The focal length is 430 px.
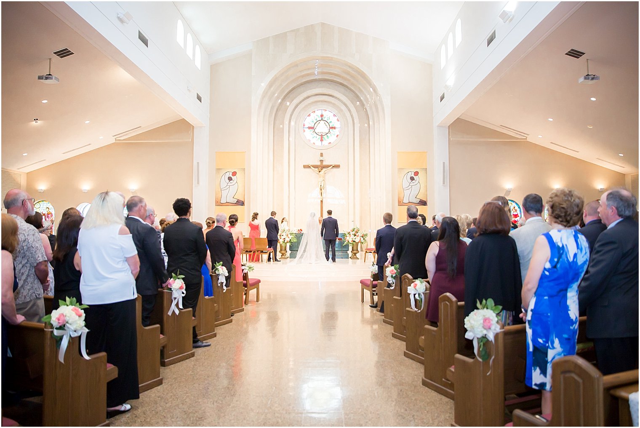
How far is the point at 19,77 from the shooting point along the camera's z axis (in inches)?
368

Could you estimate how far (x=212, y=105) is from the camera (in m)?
15.3

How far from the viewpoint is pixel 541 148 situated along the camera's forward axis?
15625 mm

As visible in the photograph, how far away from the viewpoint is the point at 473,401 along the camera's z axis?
2895 mm

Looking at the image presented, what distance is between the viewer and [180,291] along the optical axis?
452cm

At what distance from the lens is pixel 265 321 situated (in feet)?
21.3

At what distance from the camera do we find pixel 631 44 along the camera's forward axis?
8.05 metres

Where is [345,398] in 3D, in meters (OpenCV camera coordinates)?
(0.22, 1.55, 3.60)

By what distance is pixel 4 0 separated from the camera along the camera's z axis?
652 centimetres

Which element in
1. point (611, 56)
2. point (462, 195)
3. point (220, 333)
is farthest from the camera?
point (462, 195)

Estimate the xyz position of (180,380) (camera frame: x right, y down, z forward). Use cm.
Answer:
(-131, 156, 404)

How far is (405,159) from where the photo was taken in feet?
49.1

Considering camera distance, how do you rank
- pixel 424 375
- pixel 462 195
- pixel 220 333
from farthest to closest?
pixel 462 195
pixel 220 333
pixel 424 375

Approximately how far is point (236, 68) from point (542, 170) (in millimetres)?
11734

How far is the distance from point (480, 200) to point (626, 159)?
4.80m

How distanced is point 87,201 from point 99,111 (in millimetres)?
4657

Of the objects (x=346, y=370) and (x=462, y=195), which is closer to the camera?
(x=346, y=370)

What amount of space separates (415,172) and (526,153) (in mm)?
4249

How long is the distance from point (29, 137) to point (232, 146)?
6.14 metres

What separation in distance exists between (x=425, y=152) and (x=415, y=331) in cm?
1115

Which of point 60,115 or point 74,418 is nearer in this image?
point 74,418

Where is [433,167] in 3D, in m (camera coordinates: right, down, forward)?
(3.96, -1.61, 14.95)

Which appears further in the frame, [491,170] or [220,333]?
[491,170]
